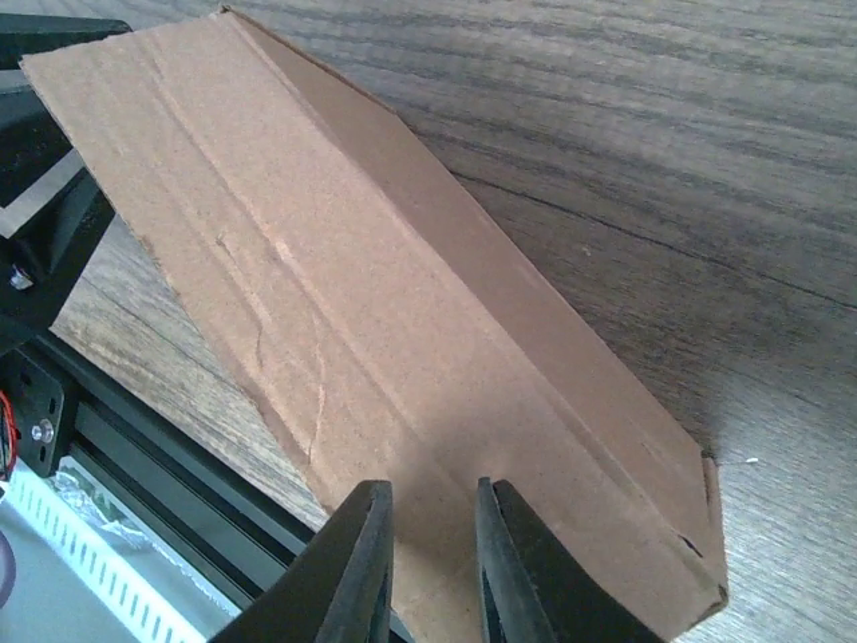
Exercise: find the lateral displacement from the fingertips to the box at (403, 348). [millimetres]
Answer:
7 millimeters left
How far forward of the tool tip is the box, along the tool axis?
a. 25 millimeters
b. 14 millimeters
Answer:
a
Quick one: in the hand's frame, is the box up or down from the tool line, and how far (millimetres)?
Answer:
20 millimeters up
